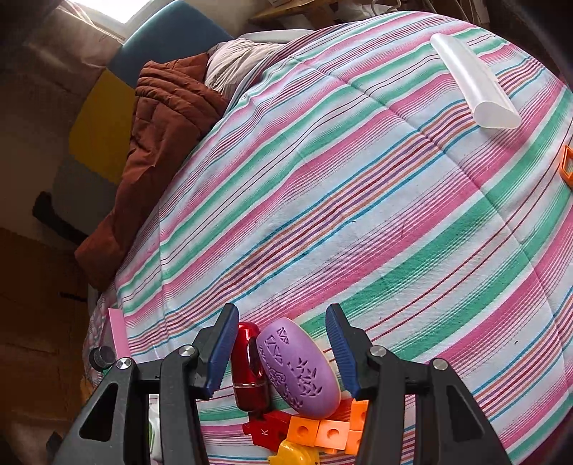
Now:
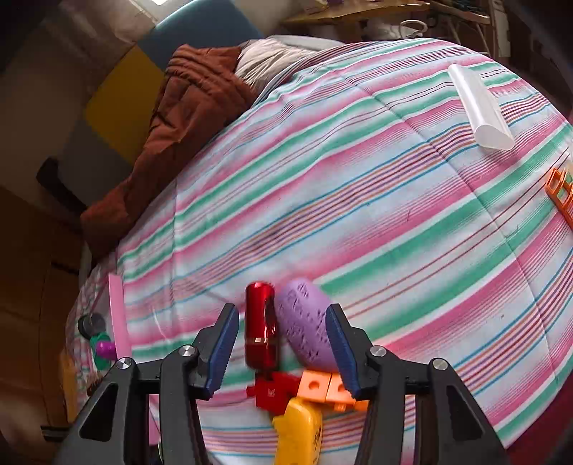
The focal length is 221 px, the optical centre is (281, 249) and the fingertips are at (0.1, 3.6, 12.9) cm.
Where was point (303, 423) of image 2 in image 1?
[295, 461]
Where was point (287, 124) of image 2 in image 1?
[259, 130]
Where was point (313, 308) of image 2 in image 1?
[294, 354]
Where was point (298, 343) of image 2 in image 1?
[283, 391]
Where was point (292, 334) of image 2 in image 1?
[275, 381]
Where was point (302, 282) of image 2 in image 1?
[283, 325]
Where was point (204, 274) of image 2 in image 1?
[192, 308]
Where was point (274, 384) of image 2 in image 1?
[267, 424]
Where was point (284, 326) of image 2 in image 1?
[268, 371]
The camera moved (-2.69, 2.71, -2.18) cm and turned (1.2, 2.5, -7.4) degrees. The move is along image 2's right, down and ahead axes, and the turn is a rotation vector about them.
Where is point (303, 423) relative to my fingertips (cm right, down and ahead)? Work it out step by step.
Match in image 1: (295, 461)
Lens distortion: too large to triangulate
Depth ≈ 11.0 cm
Right of the camera ≈ 1.4 cm
Down from the camera ≈ 11.4 cm
From the fingertips = (right, down, depth) − fingertips = (1.4, 11.4, 11.0) − (0.1, 3.6, 12.9) = (1.3, 7.8, -1.9) cm
Between the fingers? no
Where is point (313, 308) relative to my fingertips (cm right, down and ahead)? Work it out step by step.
Match in image 1: (294, 354)
Lens distortion: too large to triangulate
Depth ≈ 14.0 cm
Right of the camera = (x − centre x) × depth ÷ focal length = (313 − 281) × 14.0 ÷ 221 = 2.0 cm
Down from the camera = (y − centre y) × depth ÷ focal length = (308 − 249) × 14.0 ÷ 221 = 3.7 cm
From the fingertips = (right, down, depth) − fingertips = (2.0, 3.7, 14.0) − (0.1, 3.6, 12.9) = (1.9, 0.1, 1.1) cm
Between the fingers? maybe
